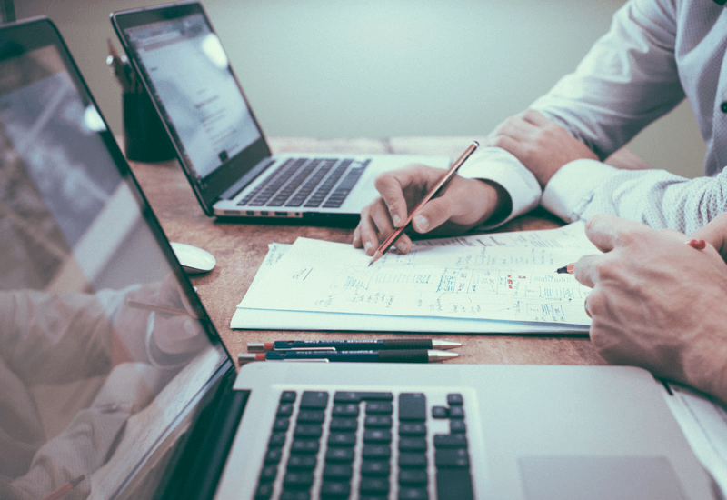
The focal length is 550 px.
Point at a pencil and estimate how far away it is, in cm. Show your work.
Position in the image: (424, 201)
Endpoints: (369, 265), (477, 142)
Size in the image = √((477 - 369)² + (265 - 142)²) = 164 px
Real size ≈ 12.9 cm
Depth = focal length · real size / size in the image = 550 · 12.9 / 164 = 43.3 cm
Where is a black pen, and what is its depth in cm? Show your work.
Position in the image: (350, 356)
Endpoints: (237, 356), (457, 355)
Size in the image = √((457 - 237)² + (356 - 355)²) = 220 px
Real size ≈ 12.5 cm
Depth = focal length · real size / size in the image = 550 · 12.5 / 220 = 31.2 cm
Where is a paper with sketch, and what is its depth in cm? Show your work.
Position in the image: (426, 283)
Endpoints: (260, 280), (587, 288)
Size in the image = √((587 - 260)² + (288 - 280)²) = 327 px
Real size ≈ 22.6 cm
Depth = focal length · real size / size in the image = 550 · 22.6 / 327 = 38.0 cm
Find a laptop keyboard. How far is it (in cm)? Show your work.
Position in the image: (307, 184)
Endpoints: (237, 204), (370, 162)
Size in the image = √((370 - 237)² + (204 - 162)²) = 139 px
Real size ≈ 13.9 cm
Depth = focal length · real size / size in the image = 550 · 13.9 / 139 = 55.0 cm
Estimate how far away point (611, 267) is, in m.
0.32
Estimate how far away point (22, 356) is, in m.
0.22
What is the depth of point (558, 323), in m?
0.34
